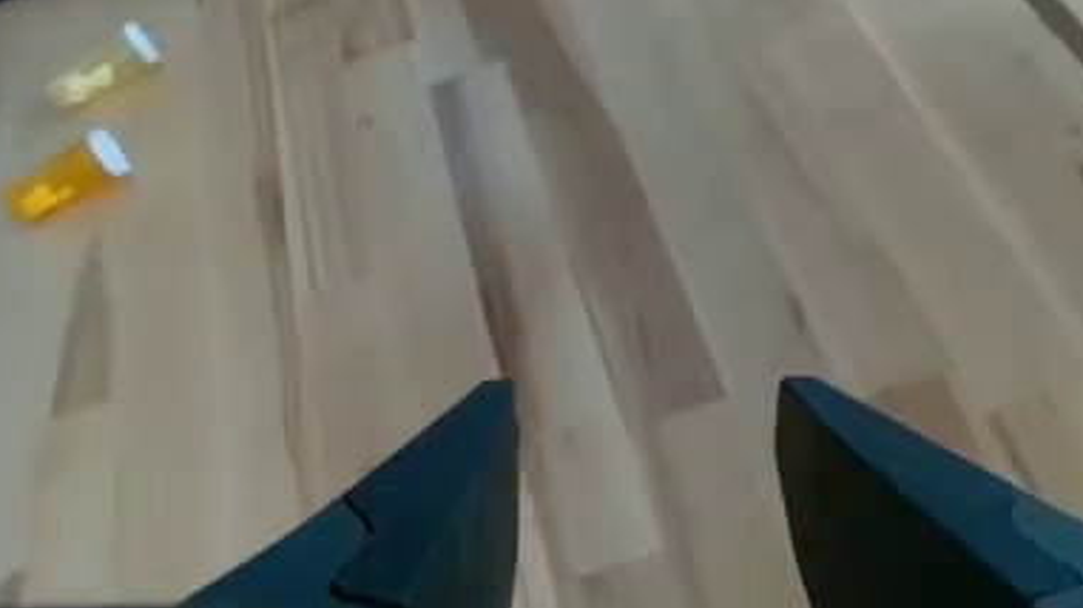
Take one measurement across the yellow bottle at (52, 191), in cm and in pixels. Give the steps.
Actual span ≈ 6.3 cm
Opposite edges: (17, 215), (117, 149)
Span in pixels = √((117 - 17)² + (215 - 149)²) = 120 px
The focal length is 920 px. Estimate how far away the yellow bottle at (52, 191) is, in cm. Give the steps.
Depth = focal length × actual span / span in pixels = 920 × 6.3 / 120 = 48.3 cm
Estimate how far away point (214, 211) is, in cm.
48.1
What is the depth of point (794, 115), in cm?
44.5
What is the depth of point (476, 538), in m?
0.08
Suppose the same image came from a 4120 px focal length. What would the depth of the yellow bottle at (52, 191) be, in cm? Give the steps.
Depth = focal length × actual span / span in pixels = 4120 × 6.3 / 120 = 216.3 cm
